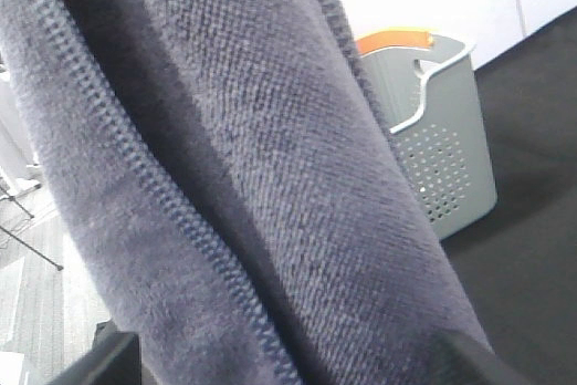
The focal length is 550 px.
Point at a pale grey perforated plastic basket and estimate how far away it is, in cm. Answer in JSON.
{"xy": [423, 85], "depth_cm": 52.4}
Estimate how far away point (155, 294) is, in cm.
13.3
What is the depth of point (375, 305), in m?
0.12
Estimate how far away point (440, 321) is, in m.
0.13
